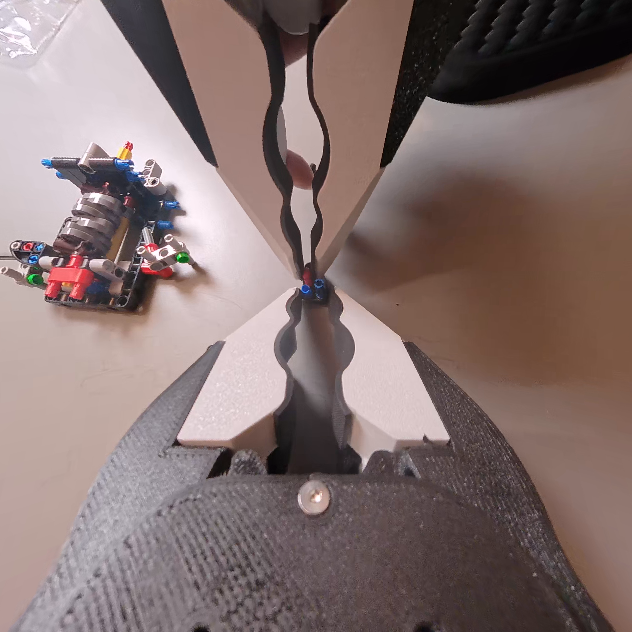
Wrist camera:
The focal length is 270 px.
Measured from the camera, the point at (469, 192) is 17 cm away.
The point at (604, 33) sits 17 cm from the camera.
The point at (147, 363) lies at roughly 15 cm from the camera.
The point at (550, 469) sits 12 cm from the camera.
